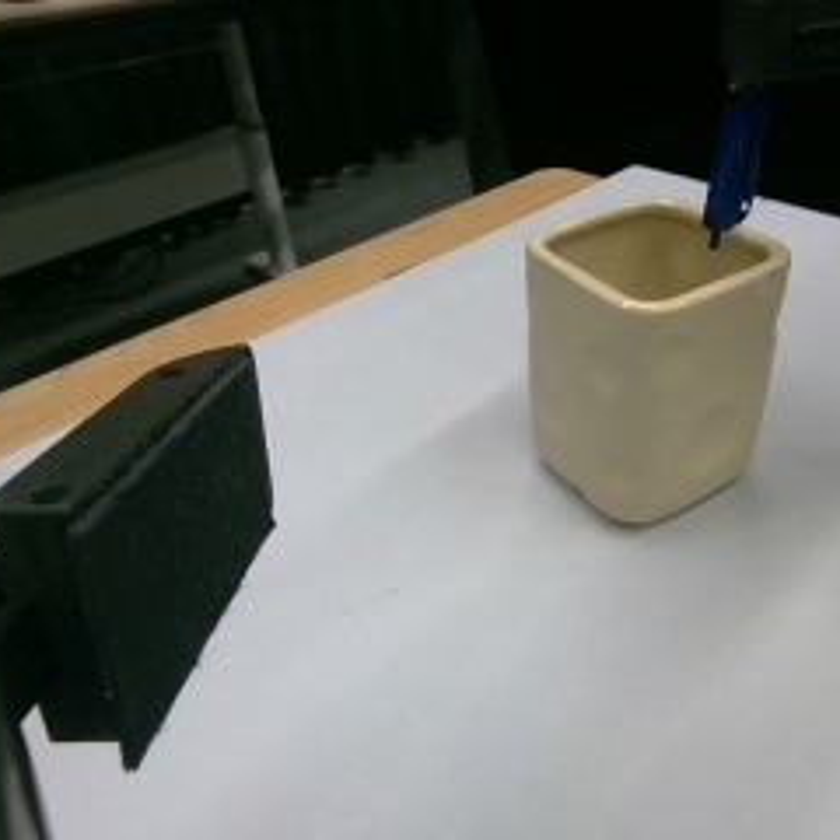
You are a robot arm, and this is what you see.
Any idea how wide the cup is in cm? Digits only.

9.5

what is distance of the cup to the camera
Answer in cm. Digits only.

25.4

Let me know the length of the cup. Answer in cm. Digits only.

13.5

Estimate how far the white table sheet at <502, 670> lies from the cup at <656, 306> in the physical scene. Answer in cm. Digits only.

13.8

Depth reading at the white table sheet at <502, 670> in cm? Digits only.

27.0

